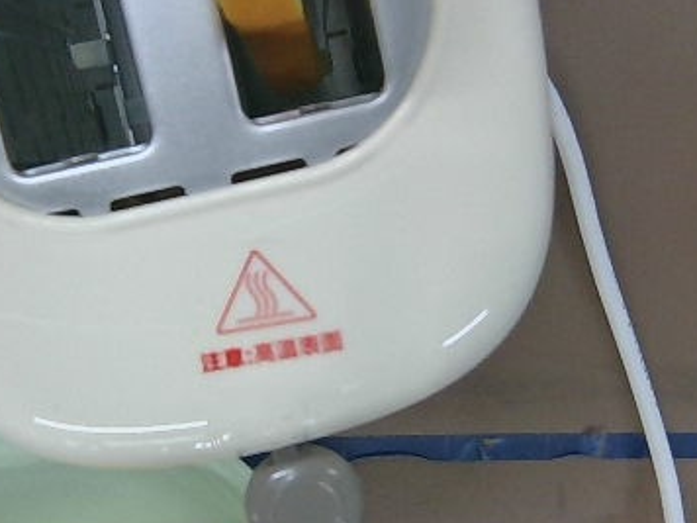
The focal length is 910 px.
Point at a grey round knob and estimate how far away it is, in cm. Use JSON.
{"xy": [302, 500], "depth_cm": 18.6}
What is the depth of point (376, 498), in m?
0.33
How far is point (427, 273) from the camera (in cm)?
16.2
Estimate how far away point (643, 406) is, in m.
0.33
